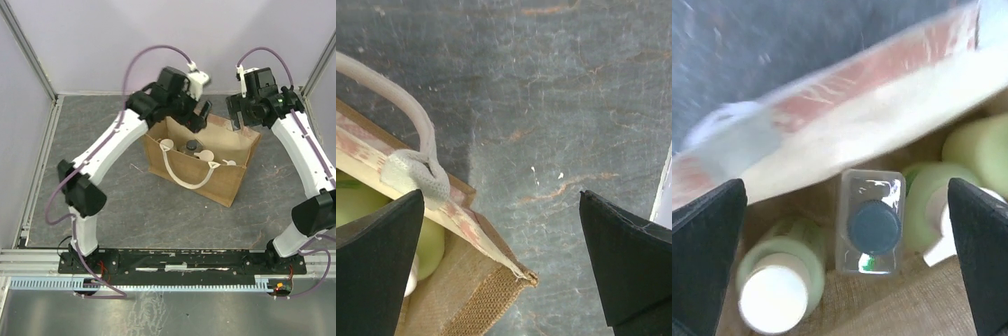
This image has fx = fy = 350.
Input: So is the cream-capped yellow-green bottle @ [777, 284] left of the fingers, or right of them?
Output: I'm going with left.
